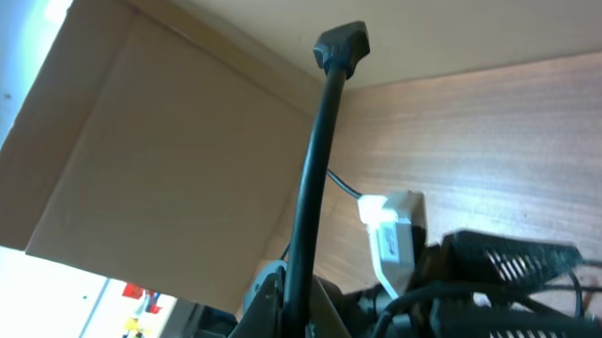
the spot at (394, 162) or the spot at (75, 288) farther away: spot at (75, 288)
the spot at (193, 287) z-depth (inches): 39.5
the spot at (95, 137) observed depth (inches): 33.6
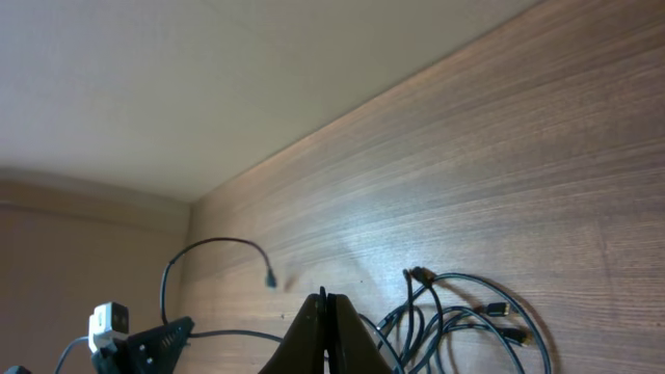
the spot at (627, 327) or the spot at (307, 167) farther away: spot at (307, 167)
the spot at (621, 171) z-depth (inches): 13.0
the spot at (533, 90) observed depth (inches): 16.1
